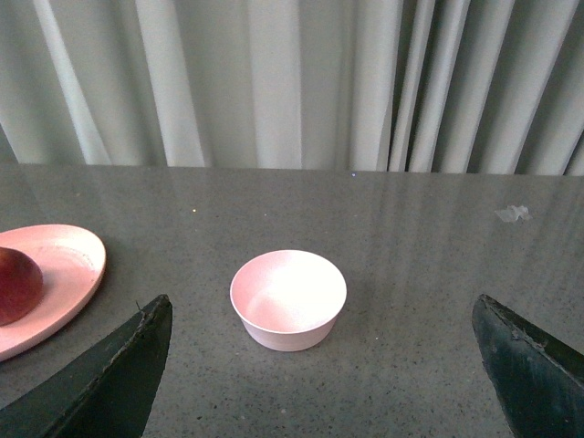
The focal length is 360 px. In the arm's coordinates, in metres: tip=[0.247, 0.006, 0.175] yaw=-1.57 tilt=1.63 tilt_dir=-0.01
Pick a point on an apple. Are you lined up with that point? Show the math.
Apple: at (18, 286)
Where the gripper would land, going straight down: below the image
Error right in the image ≈ -0.309 m
Error up in the image ≈ 0.239 m
Image right, in the arm's axes = (cos(yaw), sin(yaw)) = (cos(-1.57), sin(-1.57)) = (0.001, -1.000)
Image up, in the arm's axes = (-sin(yaw), cos(yaw)) = (1.000, 0.001)
Move = error right × image right + error up × image up = -0.309 × (0.001, -1.000) + 0.239 × (1.000, 0.001) = (0.239, 0.309) m
Target = tip + move = (0.247, 0.006) + (0.239, 0.309) = (0.486, 0.315) m
Distance to move = √(0.239² + 0.309²) = 0.391 m
Lined up (within 0.02 m)? 0.391 ≥ 0.02, so no
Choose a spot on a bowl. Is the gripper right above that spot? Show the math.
Bowl: at (289, 299)
Where the gripper would land, going straight down: below the image
Error right in the image ≈ -0.016 m
Error up in the image ≈ 0.266 m
Image right, in the arm's axes = (cos(yaw), sin(yaw)) = (cos(-1.57), sin(-1.57)) = (0.001, -1.000)
Image up, in the arm's axes = (-sin(yaw), cos(yaw)) = (1.000, 0.001)
Move = error right × image right + error up × image up = -0.016 × (0.001, -1.000) + 0.266 × (1.000, 0.001) = (0.266, 0.016) m
Target = tip + move = (0.247, 0.006) + (0.266, 0.016) = (0.513, 0.022) m
Distance to move = √(0.266² + 0.016²) = 0.266 m
Lined up (within 0.02 m)? 0.266 ≥ 0.02, so no
